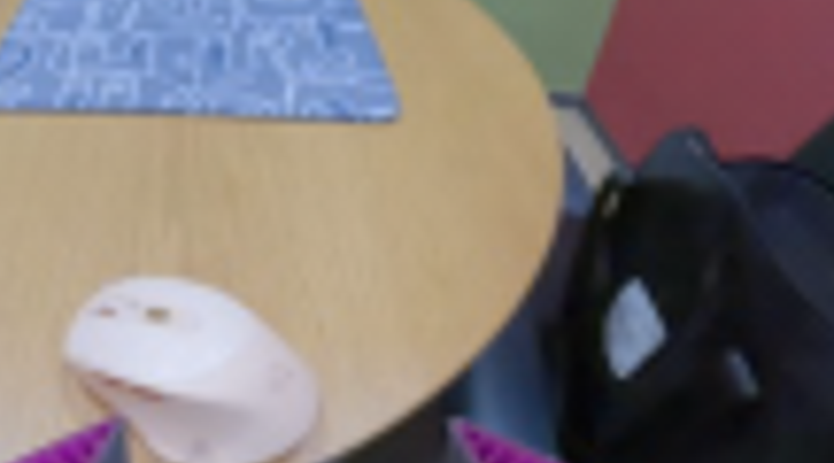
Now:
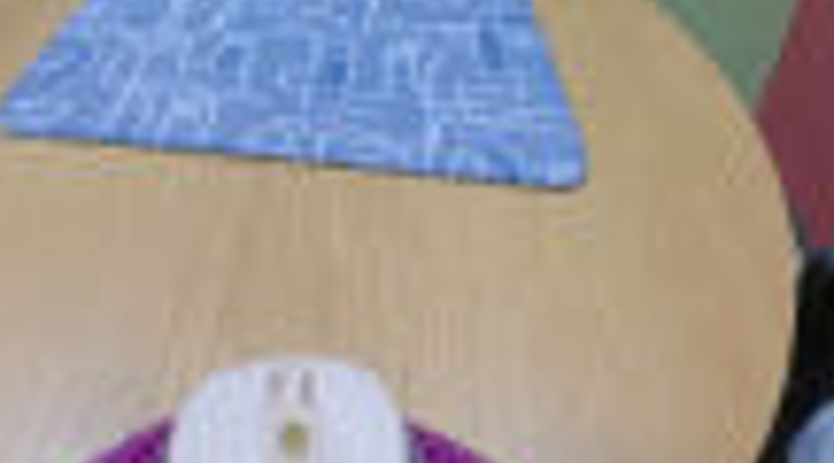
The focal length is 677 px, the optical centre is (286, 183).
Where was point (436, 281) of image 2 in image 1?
[300, 180]
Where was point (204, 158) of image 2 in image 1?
[135, 116]
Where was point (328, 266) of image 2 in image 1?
[230, 175]
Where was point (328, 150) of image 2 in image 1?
[219, 105]
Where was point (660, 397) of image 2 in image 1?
[456, 240]
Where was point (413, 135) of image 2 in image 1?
[276, 93]
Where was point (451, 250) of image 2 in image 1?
[309, 162]
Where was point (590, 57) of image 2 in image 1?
[404, 36]
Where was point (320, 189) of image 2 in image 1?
[217, 131]
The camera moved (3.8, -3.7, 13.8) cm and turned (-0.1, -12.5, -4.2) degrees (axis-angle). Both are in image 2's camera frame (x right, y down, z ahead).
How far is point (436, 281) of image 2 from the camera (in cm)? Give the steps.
In image 1: (300, 180)
Lens distortion: small
With the camera's turn undone = (300, 180) rotated by (0.1, 12.5, 4.2) degrees = (451, 185)
Parallax in y = 185 − 281 = -96 px
Pixels from centre = 185 − 183 = 2 px
Depth = (focal length × move down − pixels from centre × move ahead) ÷ parallax = (677 × (-3.7) − 2 × 13.8) ÷ (-96) = (-2504.9 − 27.6) ÷ (-96) = -2532.5 ÷ (-96) = 26.4 cm
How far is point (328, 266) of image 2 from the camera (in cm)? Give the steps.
In image 1: (230, 175)
Lens distortion: small
With the camera's turn undone = (230, 175) rotated by (0.1, 12.5, 4.2) degrees = (379, 175)
Parallax in y = 175 − 266 = -91 px
Pixels from centre = 175 − 183 = -8 px
Depth = (focal length × move down − pixels from centre × move ahead) ÷ parallax = (677 × (-3.7) − (-8) × 13.8) ÷ (-91) = (-2504.9 − (-110.4)) ÷ (-91) = -2394.5 ÷ (-91) = 26.3 cm
